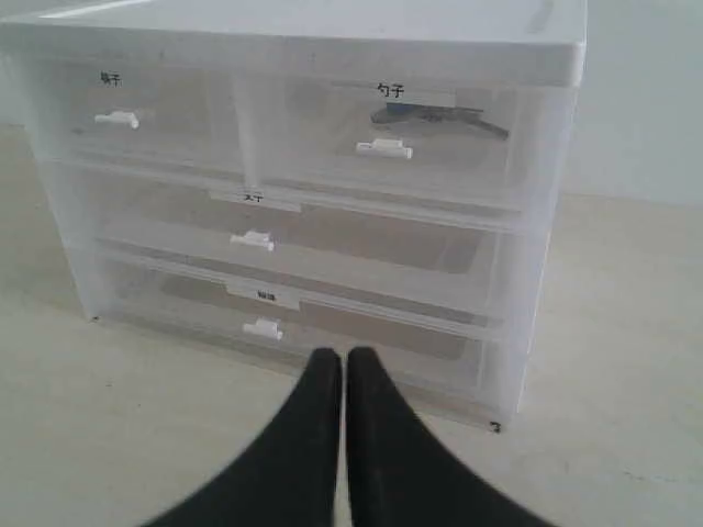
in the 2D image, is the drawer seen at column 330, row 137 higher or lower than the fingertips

higher

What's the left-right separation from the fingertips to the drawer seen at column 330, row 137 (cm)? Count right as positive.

-0.9

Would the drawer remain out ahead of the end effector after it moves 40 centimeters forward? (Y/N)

N

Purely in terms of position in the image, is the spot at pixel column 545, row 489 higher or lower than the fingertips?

lower

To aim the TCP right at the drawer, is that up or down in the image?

up

